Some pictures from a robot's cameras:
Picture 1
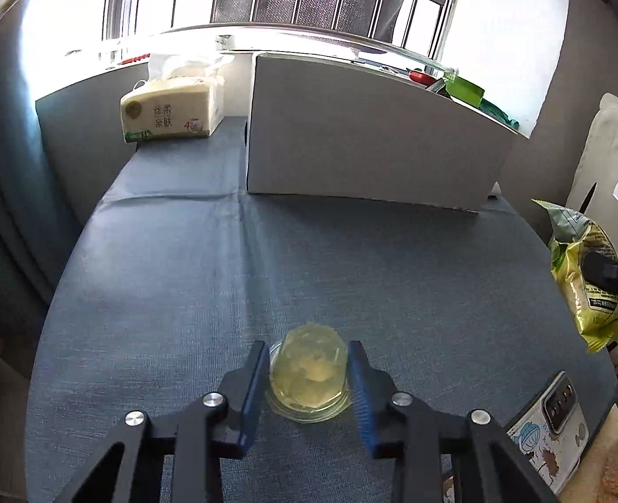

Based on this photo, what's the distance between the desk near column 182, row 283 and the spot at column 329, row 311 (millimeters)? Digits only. 90
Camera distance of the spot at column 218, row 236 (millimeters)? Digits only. 183
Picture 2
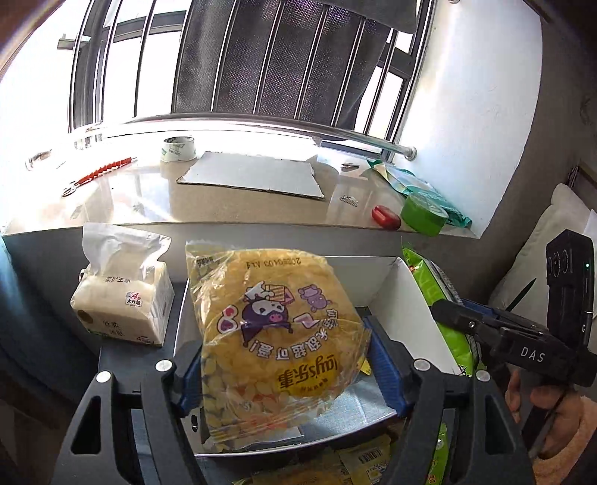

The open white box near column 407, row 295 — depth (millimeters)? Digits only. 303
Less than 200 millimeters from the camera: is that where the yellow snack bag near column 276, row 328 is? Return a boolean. true
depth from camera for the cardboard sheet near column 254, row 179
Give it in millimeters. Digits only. 422
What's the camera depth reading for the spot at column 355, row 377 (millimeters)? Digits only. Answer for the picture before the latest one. 89
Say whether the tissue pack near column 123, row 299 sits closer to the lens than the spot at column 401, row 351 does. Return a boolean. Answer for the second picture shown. false
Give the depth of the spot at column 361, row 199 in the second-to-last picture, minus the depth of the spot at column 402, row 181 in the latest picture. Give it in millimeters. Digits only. -342
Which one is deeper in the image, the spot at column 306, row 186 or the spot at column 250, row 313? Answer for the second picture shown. spot at column 306, row 186
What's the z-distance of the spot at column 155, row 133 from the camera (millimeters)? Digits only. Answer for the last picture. 536
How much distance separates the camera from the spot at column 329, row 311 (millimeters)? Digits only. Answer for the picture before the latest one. 151
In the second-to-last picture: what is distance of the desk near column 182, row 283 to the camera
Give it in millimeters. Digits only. 149
